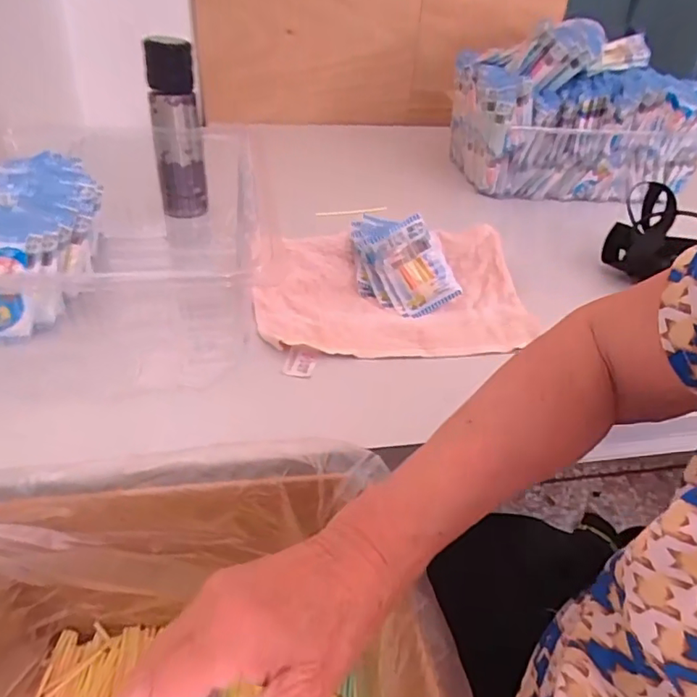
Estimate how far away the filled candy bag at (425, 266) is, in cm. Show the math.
Endpoints: (396, 229), (433, 311)
Real span ≈ 10.2 cm
Span in the image = √((433 − 396)² + (311 − 229)²) = 90 px
Focal length ≈ 530 px
Distance = focal length × real span / span in the image = 530 × 10.2 / 90 = 60.1 cm
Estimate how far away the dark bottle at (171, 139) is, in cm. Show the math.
Endpoints: (166, 36), (186, 218)
Real span ≈ 26.0 cm
Span in the image = √((186 − 166)² + (218 − 36)²) = 183 px
Distance = focal length × real span / span in the image = 530 × 26.0 / 183 = 75.3 cm
